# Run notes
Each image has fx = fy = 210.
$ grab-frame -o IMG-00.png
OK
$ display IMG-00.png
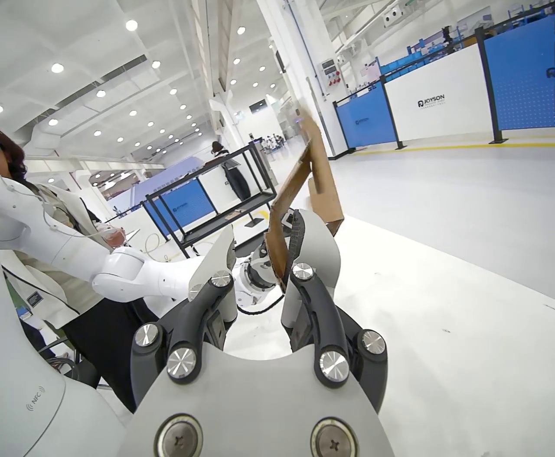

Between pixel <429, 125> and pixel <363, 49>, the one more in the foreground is pixel <429, 125>.
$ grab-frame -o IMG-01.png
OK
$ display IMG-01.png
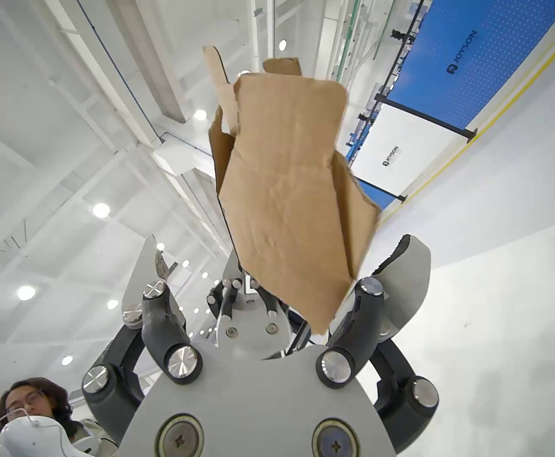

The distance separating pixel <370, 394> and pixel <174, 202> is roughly 4.51 m.
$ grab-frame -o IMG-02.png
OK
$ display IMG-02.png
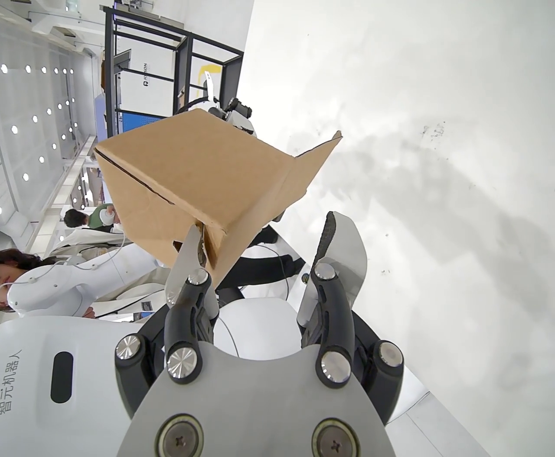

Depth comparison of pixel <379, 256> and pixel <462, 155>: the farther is pixel <379, 256>.
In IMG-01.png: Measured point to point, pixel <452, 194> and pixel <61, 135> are 4.45 m apart.
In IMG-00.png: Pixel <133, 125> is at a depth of 5.34 m.
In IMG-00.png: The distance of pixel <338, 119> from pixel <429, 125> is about 1.77 m.
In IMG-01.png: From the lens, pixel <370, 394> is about 0.41 m away.
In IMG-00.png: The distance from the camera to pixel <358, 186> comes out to 2.65 m.
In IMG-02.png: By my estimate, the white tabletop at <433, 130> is 0.24 m from the camera.
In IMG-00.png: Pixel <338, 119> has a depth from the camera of 4.09 m.
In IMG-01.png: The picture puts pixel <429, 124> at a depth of 2.34 m.
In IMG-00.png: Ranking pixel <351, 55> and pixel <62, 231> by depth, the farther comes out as pixel <351, 55>.
